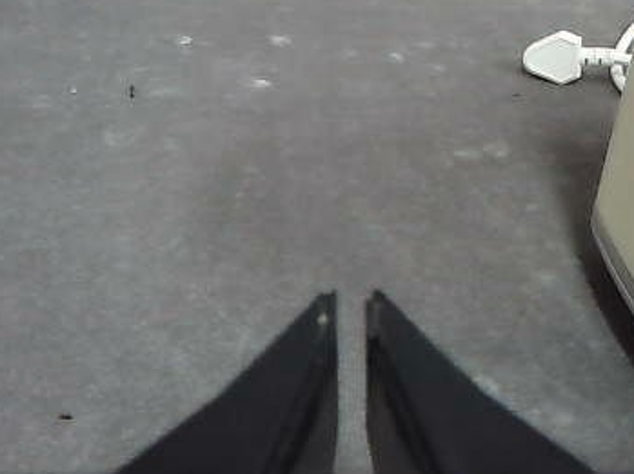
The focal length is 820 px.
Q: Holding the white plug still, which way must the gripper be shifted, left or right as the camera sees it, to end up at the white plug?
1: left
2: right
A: 2
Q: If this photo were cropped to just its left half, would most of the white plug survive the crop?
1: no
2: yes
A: 1
